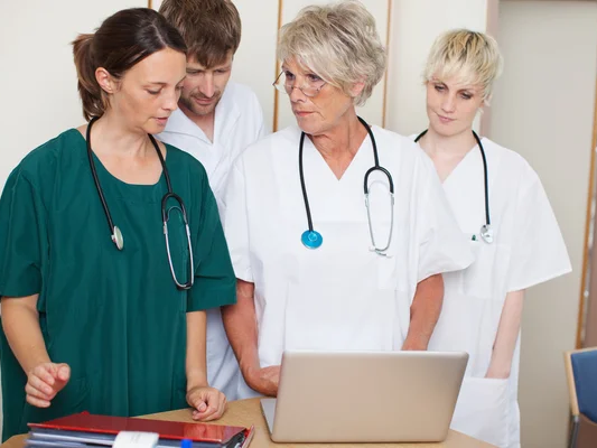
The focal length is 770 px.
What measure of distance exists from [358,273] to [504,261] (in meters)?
0.62

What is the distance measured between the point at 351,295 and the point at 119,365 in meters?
0.61

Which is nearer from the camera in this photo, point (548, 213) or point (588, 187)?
point (548, 213)

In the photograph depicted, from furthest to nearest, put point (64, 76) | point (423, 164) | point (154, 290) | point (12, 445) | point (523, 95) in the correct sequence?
point (523, 95), point (64, 76), point (423, 164), point (154, 290), point (12, 445)

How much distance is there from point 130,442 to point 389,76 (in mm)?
2249

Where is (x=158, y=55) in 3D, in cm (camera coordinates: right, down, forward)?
(-31, -38, 172)

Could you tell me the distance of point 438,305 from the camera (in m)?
2.09

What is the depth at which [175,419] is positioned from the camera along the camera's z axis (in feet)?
5.27

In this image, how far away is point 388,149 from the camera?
2.10 meters

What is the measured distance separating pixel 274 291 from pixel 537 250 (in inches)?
37.8

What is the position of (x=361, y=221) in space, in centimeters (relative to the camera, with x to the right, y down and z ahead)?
(16, -1, 200)

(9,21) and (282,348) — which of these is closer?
(282,348)

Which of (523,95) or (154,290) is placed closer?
(154,290)

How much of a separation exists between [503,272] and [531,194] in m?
0.27

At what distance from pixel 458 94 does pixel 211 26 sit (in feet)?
2.61

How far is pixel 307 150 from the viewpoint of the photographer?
2.06 metres

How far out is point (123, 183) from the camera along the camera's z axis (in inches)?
69.0

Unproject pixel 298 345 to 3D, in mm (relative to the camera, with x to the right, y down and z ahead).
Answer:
(0, 312, 1967)

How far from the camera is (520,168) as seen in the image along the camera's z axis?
2.44 metres

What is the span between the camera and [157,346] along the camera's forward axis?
178cm

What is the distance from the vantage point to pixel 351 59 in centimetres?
193

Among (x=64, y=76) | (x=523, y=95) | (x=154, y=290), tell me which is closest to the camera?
(x=154, y=290)

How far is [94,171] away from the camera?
172 cm
